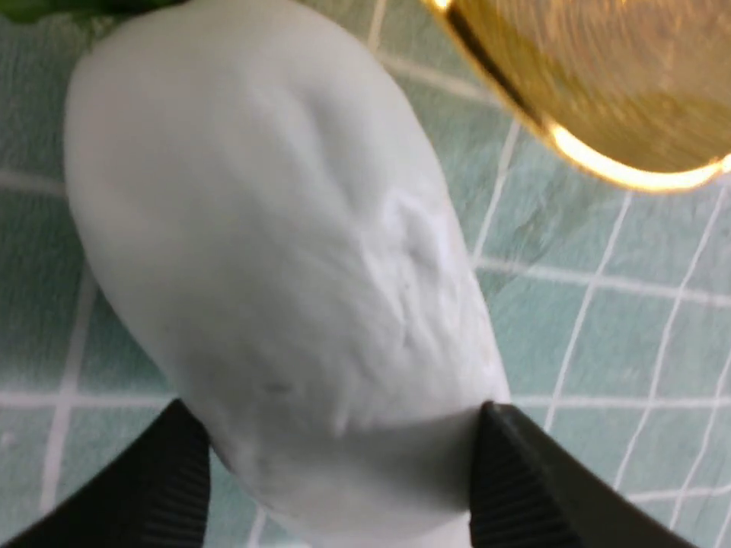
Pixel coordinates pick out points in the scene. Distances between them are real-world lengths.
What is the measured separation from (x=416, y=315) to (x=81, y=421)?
7.1cm

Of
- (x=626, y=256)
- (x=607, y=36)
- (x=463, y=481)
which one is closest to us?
(x=463, y=481)

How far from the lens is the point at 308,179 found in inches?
3.24

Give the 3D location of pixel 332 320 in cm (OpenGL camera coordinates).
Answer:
(-0.4, -0.6, -8.7)

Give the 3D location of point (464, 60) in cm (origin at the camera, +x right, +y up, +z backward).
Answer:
(2.2, 4.7, -15.3)

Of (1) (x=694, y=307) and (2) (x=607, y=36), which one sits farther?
(1) (x=694, y=307)

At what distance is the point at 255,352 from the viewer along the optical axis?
3.39 inches

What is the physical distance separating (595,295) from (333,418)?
0.445 feet

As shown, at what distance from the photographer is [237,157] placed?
7.9 centimetres

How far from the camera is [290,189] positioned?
81mm

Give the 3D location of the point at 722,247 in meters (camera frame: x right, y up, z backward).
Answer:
(0.120, 0.009, -0.240)

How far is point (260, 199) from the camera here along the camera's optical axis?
0.263 feet

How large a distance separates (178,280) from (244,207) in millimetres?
12

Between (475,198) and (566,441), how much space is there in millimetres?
96

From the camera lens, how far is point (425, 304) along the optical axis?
0.310 ft

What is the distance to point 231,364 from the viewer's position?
8.7 centimetres

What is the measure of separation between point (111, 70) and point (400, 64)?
0.07 m

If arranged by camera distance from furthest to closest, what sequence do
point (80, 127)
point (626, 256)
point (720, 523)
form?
point (720, 523) → point (626, 256) → point (80, 127)

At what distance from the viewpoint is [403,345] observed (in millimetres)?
93

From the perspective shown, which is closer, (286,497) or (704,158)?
(286,497)

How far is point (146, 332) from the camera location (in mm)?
89

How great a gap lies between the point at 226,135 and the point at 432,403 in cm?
4.8

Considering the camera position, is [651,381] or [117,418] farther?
[651,381]
